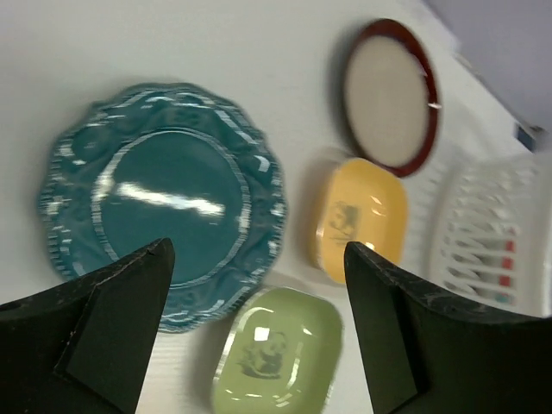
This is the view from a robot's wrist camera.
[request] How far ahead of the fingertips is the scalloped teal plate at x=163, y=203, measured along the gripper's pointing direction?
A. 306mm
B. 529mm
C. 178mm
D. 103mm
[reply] D.
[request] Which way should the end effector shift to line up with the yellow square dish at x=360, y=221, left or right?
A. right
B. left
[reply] A.
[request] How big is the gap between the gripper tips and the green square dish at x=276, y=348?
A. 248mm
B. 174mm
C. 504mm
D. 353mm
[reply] A.
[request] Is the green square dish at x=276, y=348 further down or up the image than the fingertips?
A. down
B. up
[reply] A.
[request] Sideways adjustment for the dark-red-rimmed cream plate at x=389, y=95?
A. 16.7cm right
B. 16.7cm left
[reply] A.
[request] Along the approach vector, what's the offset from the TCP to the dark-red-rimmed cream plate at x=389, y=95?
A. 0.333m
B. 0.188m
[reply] A.
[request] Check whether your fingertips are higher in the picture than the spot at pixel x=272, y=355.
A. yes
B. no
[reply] A.
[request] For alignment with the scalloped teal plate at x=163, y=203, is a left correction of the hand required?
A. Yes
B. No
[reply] A.
